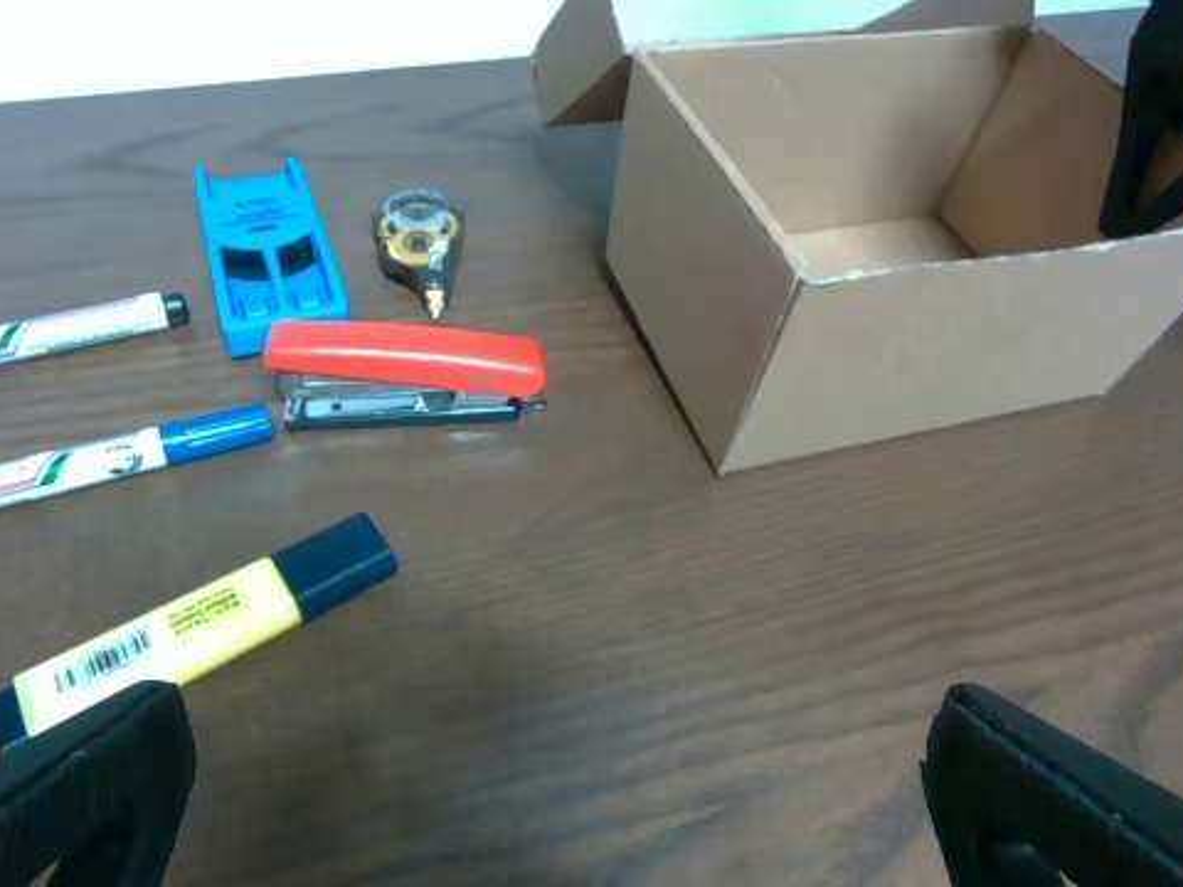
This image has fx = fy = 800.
breadth of the dark cap at (336, 562): 3.1 centimetres.
closest to lens, the red bar at (444, 358) or the dark cap at (336, 562): The dark cap.
